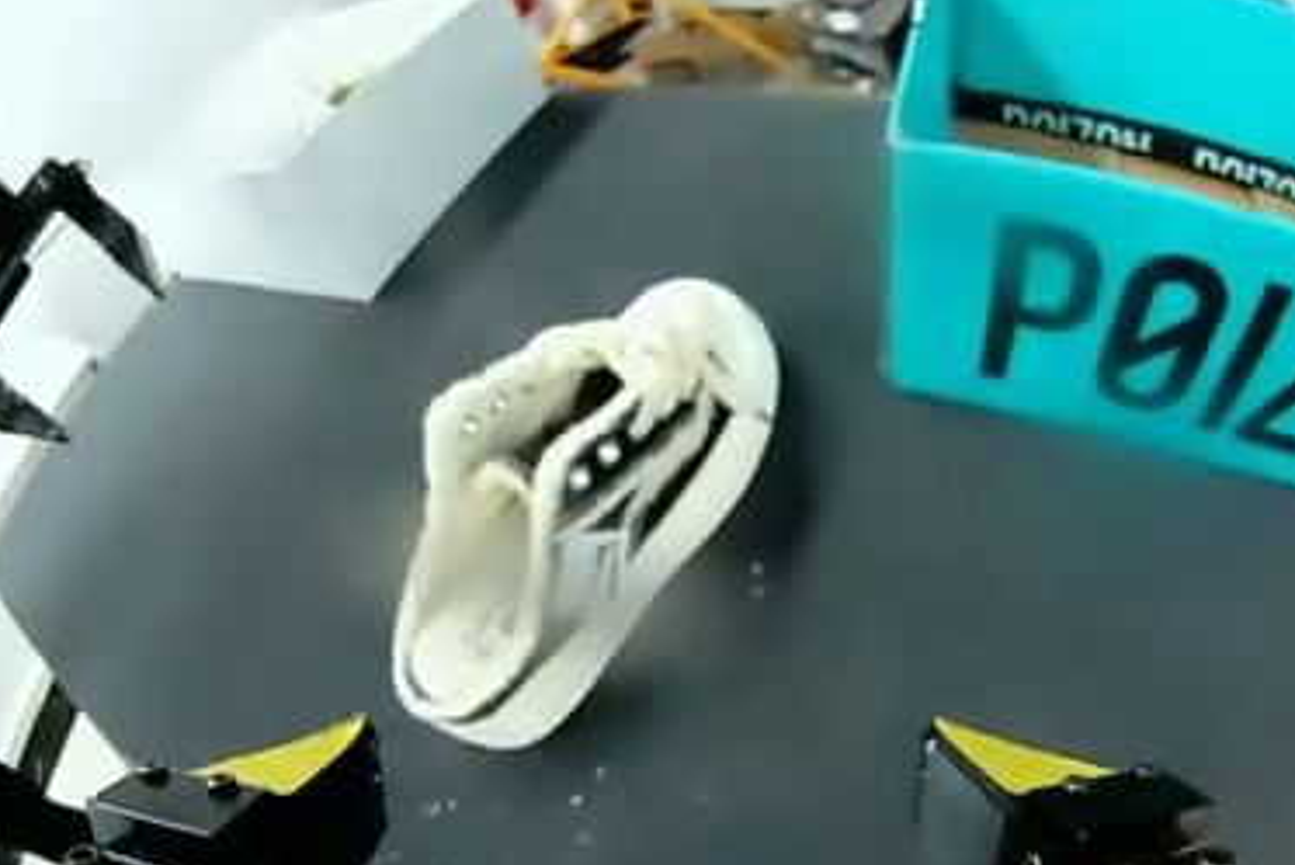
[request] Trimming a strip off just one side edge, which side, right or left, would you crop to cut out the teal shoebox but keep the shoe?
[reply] Right.
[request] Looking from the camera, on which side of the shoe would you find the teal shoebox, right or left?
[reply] Right.
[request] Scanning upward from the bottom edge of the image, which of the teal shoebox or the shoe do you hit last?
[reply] The teal shoebox.
